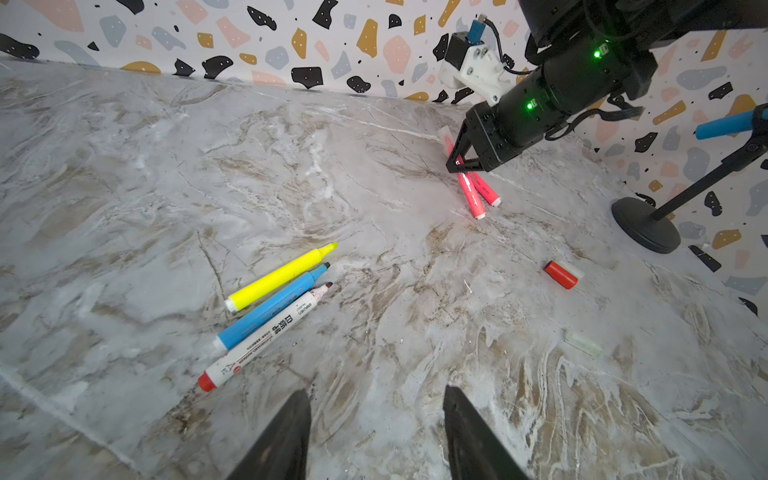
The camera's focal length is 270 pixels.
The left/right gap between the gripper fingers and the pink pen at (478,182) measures 15.7 cm right.
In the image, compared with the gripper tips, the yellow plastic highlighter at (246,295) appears higher.
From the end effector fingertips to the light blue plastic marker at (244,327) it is 17.9 cm.
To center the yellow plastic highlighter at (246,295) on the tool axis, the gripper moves 12.2 cm left and 5.9 cm down.
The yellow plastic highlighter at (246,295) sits 24.6 cm from the camera.
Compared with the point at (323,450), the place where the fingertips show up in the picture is higher.
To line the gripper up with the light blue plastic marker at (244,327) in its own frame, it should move 11.6 cm left and 7.2 cm down.
